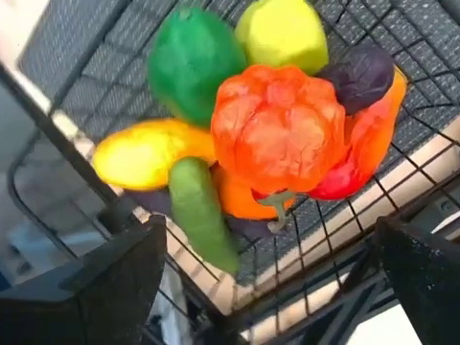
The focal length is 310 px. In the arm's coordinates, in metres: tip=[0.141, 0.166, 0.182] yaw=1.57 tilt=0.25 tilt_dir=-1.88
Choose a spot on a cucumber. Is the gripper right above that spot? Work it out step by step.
Cucumber: at (201, 216)
Where the gripper would land: (294, 176)
Error right in the picture: about -0.069 m
Error up in the picture: about -0.045 m
Picture right, in the arm's axes = (cos(yaw), sin(yaw)) = (cos(1.57), sin(1.57)) = (0.001, 1.000)
Picture up, in the arm's axes = (-sin(yaw), cos(yaw)) = (-1.000, 0.001)
Move = error right * picture right + error up * picture up = -0.069 * (0.001, 1.000) + (-0.045) * (-1.000, 0.001) = (0.045, -0.069) m
Target = tip + move = (0.141, 0.166) + (0.045, -0.069) = (0.186, 0.097) m
Length of the move = sqrt(0.045^2 + (-0.069)^2) = 0.082 m
Lined up (within 0.02 m)? 0.082 >= 0.02, so no
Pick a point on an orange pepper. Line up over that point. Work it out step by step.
Orange pepper: at (277, 114)
Where the gripper would land: (294, 176)
Error right in the picture: about -0.010 m
Error up in the picture: about 0.033 m
Picture right, in the arm's axes = (cos(yaw), sin(yaw)) = (cos(1.57), sin(1.57)) = (0.001, 1.000)
Picture up, in the arm's axes = (-sin(yaw), cos(yaw)) = (-1.000, 0.001)
Move = error right * picture right + error up * picture up = -0.010 * (0.001, 1.000) + 0.033 * (-1.000, 0.001) = (-0.033, -0.010) m
Target = tip + move = (0.141, 0.166) + (-0.033, -0.010) = (0.108, 0.156) m
Length of the move = sqrt((-0.033)^2 + (-0.010)^2) = 0.034 m
Lined up before the move (within 0.02 m)? 0.034 >= 0.02, so no
